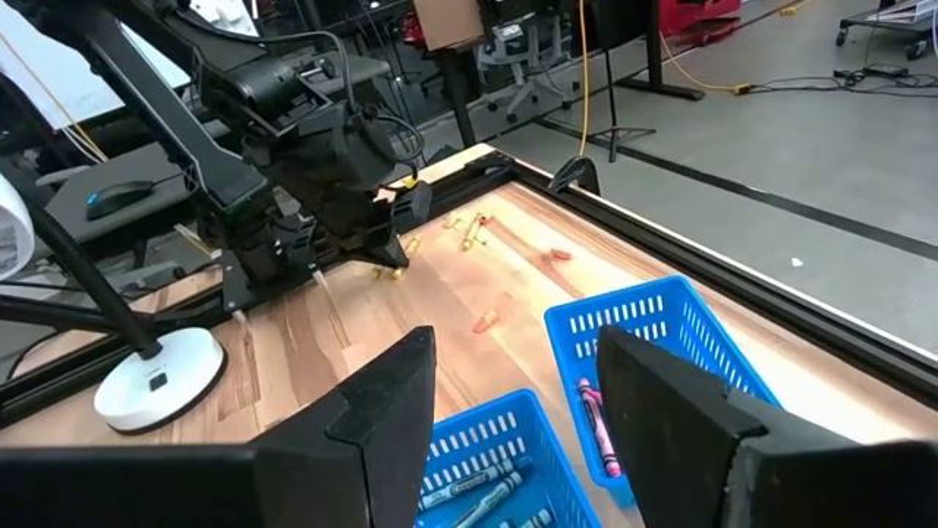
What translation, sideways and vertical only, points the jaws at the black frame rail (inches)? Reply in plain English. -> 10.2 inches to the right and 4.5 inches down should do it.
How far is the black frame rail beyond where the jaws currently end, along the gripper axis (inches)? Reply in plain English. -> Around 7.6 inches to go.
